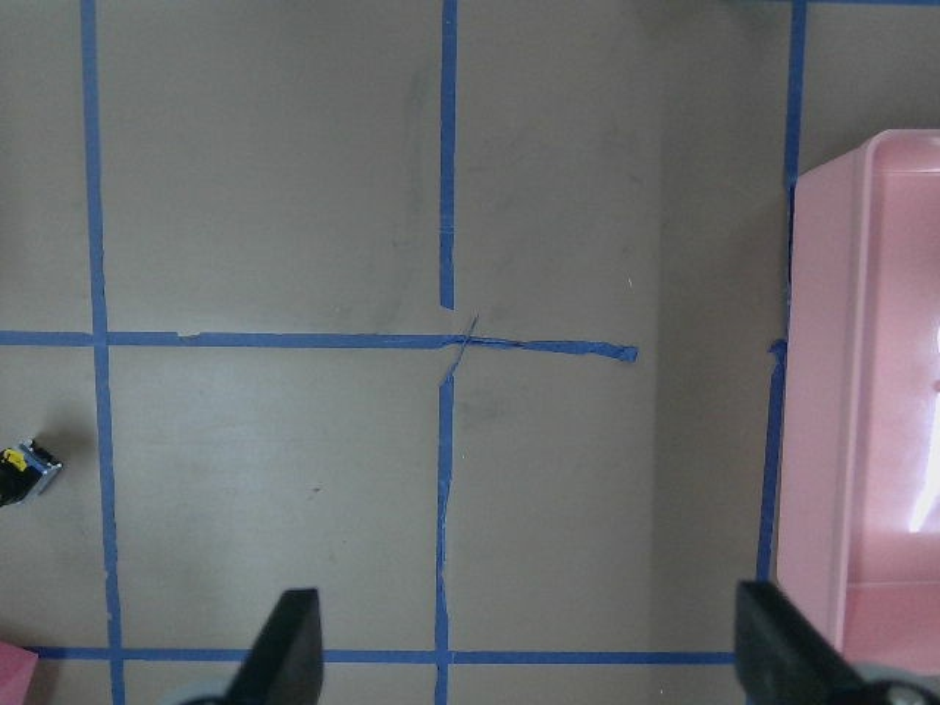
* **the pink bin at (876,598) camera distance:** 19in.
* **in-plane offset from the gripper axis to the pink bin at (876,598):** Right: 11in / down: 6in.
